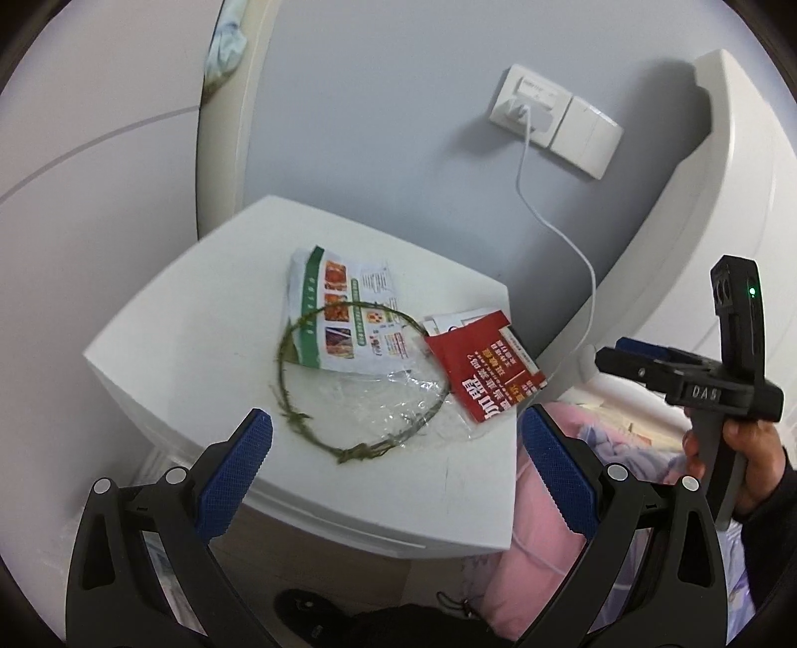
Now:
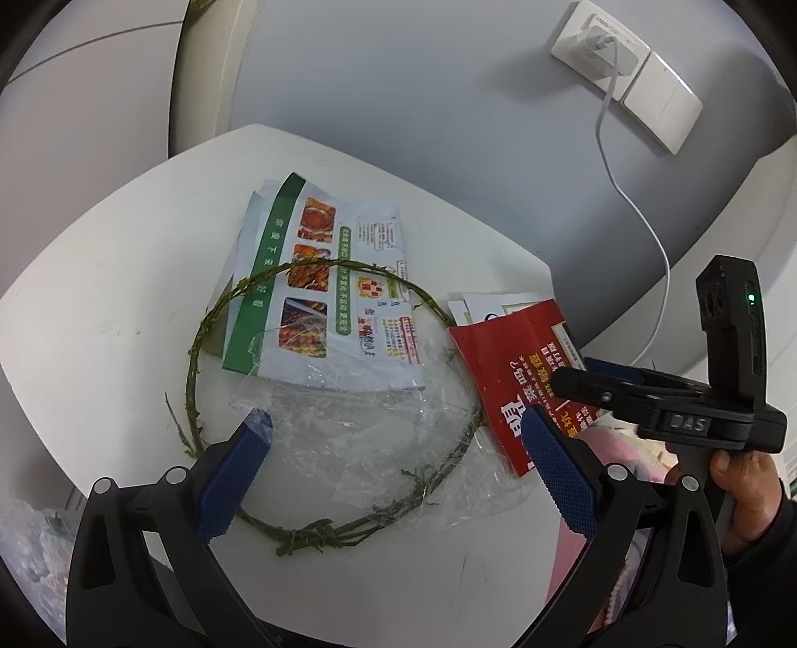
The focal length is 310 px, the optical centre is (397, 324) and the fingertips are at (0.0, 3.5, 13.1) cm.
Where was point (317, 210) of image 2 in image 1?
[334, 269]
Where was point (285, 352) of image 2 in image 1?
[331, 356]
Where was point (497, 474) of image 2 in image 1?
[463, 419]
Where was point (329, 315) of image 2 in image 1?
[352, 335]
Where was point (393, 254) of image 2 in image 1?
[387, 294]
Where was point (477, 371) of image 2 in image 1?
[445, 361]
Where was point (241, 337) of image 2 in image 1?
[306, 350]
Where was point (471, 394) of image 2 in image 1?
[441, 375]
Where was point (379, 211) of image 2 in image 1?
[374, 264]
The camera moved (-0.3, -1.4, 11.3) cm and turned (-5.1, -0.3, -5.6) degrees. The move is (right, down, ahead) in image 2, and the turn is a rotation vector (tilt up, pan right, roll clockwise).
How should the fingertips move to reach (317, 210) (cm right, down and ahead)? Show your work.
Match in image 1: (334, 269)
Lens distortion: too large to triangulate
Estimated depth ~ 19.7 cm
Right of the camera ~ -5.5 cm
Down from the camera ~ -7.9 cm
From the fingertips = (right, down, depth) - fingertips = (-5.5, -7.9, 19.7) - (0.0, 3.5, 13.1) = (-5.5, -11.4, 6.6) cm
Would the fingertips close on that exact spot? no
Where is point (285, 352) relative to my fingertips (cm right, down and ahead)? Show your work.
Match in image 1: (331, 356)
Lens distortion: small
Without the rotation = (331, 356) rotated by (5.1, 0.3, 5.6) degrees = (332, 322)
Disparity in x = 332 - 285 = 47 px
Pixels from centre = 332 - 397 = -65 px
Depth = (focal length * move right - pixels from centre * move ahead) / disparity = (310 * (-0.3) - (-65) * 11.3) / 47 = (-93 - (-734.5)) / 47 = 641.5 / 47 = 13.6 cm
Right of the camera ~ -5.2 cm
Down from the camera ~ 1.3 cm
From the fingertips = (right, down, depth) - fingertips = (-5.2, 1.3, 13.6) - (0.0, 3.5, 13.1) = (-5.2, -2.2, 0.5) cm
Would the fingertips close on that exact spot? no
